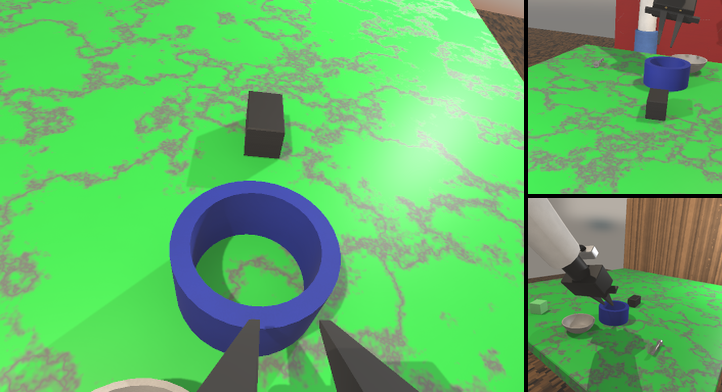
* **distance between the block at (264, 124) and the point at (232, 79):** 13.7 centimeters
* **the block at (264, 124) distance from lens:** 28.8 centimeters
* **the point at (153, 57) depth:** 40.4 centimeters
